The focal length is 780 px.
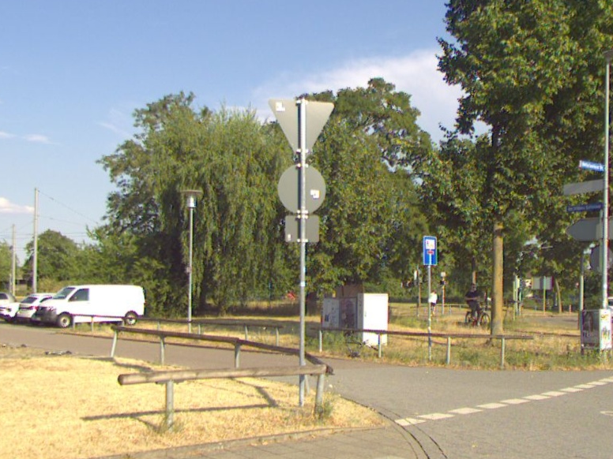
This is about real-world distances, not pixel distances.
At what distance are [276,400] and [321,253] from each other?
27.2 m

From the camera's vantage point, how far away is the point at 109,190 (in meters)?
51.2

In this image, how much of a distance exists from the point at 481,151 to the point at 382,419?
12177 millimetres

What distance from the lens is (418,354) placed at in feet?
60.6

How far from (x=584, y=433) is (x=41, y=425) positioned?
5622 mm

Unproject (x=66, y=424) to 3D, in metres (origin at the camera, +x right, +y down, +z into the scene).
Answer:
(-2.32, 1.81, 7.39)

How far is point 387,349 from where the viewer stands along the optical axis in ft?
65.7

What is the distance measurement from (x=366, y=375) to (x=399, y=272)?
59.9m

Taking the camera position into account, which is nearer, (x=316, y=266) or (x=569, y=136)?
(x=569, y=136)

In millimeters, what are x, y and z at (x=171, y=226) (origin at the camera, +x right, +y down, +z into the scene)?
(-7282, -111, 42135)

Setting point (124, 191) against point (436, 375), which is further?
point (124, 191)

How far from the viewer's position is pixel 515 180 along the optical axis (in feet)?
64.9

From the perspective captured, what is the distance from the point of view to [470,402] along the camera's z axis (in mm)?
10444

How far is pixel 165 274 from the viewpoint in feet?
141

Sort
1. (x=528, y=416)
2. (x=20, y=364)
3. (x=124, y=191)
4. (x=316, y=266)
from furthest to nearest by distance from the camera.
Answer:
(x=124, y=191) → (x=316, y=266) → (x=20, y=364) → (x=528, y=416)

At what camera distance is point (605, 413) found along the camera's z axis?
9.77 meters

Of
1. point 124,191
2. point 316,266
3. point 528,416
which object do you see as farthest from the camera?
point 124,191

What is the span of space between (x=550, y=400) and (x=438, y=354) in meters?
7.08

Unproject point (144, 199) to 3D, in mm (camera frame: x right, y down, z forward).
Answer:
(-9876, -1758, 47925)

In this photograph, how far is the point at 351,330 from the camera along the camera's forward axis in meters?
22.1

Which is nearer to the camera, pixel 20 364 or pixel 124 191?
pixel 20 364

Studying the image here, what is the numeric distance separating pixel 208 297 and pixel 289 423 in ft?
124

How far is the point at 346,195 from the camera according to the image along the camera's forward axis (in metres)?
36.7
